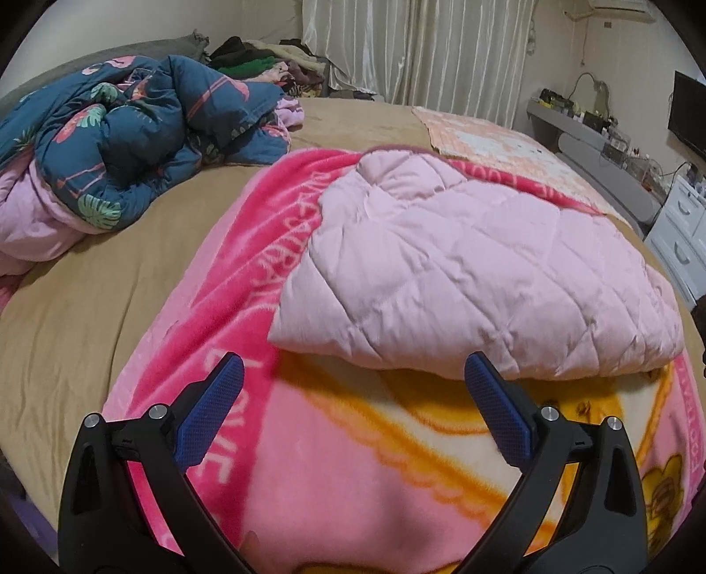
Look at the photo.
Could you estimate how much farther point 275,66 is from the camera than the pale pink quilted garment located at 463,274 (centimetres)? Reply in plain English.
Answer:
Point 275,66 is farther by 122.2 centimetres.
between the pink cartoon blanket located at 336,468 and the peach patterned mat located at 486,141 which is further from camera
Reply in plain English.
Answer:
The peach patterned mat, it's more distant.
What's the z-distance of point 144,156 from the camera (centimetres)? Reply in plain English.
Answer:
Depth: 43.0 centimetres.
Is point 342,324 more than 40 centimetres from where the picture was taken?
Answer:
nope
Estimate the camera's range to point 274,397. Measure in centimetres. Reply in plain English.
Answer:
The depth is 21.3 centimetres.
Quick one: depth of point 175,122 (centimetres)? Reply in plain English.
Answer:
Depth: 44.4 centimetres.
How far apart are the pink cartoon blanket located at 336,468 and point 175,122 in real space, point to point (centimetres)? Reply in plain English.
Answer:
Roughly 69.4 centimetres in a straight line.
